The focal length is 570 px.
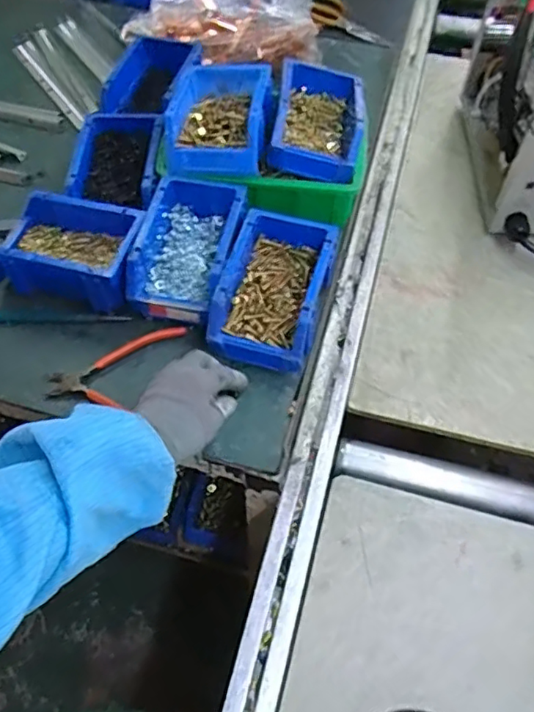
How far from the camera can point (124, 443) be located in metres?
0.422

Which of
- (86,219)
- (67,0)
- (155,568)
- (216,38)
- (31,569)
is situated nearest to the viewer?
(31,569)

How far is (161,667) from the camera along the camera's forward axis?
1.110 metres

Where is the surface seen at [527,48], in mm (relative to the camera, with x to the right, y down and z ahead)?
(301, -354, 657)

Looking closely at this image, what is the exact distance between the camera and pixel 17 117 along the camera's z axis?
83.3cm

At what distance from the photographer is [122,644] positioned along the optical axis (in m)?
1.140

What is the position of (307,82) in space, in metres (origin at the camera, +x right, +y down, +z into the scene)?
(0.051, -0.341, 0.712)

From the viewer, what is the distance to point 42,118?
831 millimetres

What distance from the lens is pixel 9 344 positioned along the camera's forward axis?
0.631 meters

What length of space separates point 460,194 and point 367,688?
0.610 m

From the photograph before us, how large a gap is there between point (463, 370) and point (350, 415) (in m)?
0.134

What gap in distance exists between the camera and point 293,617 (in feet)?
1.619

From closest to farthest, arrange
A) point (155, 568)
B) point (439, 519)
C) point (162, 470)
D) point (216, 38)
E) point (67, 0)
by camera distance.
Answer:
point (162, 470) → point (439, 519) → point (216, 38) → point (67, 0) → point (155, 568)

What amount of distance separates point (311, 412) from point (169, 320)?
184mm

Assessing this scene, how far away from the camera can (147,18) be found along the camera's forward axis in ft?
2.845

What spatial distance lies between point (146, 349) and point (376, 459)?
0.892 feet

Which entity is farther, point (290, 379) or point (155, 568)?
point (155, 568)

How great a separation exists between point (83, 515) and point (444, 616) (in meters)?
0.314

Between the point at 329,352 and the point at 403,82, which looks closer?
the point at 329,352

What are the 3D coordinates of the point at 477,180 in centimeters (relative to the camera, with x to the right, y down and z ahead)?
(29.0, -24.2, 78.7)

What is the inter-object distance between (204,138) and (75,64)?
1.651ft

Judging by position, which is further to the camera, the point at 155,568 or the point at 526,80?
the point at 155,568

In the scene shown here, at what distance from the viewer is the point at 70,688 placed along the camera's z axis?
1094 millimetres
